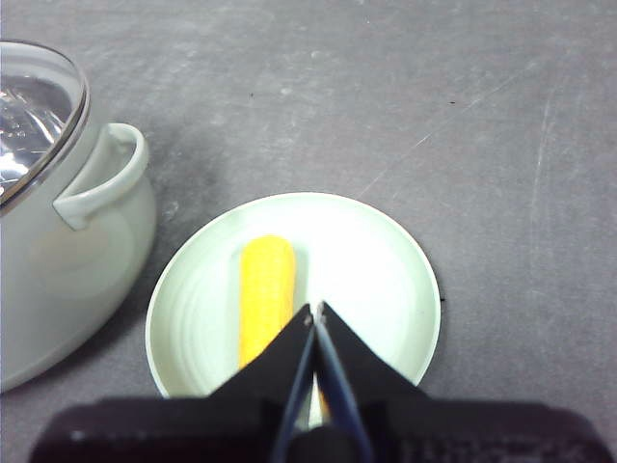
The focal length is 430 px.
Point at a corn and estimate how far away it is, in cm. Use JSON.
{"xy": [265, 289], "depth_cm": 29.1}
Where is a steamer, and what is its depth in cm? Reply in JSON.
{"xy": [58, 242], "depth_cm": 25.1}
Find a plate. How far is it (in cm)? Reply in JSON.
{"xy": [376, 269], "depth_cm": 33.5}
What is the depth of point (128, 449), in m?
0.05
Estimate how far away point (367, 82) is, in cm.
51.2
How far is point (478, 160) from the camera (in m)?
0.41
